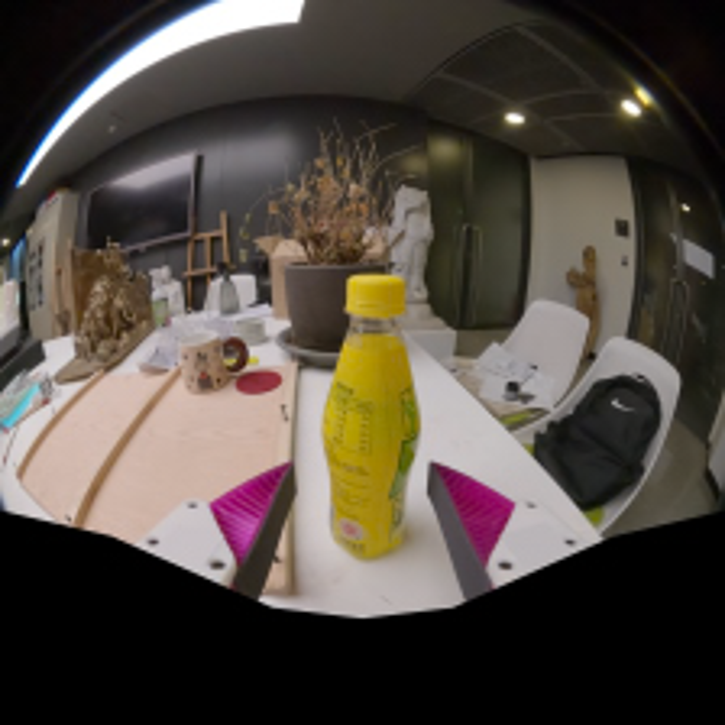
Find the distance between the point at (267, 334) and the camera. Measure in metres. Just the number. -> 0.787
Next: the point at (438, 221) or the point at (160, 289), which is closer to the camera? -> point at (160, 289)
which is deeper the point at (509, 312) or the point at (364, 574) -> point at (509, 312)
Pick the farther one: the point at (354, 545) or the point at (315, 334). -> point at (315, 334)
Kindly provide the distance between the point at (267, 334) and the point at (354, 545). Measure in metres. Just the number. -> 0.689
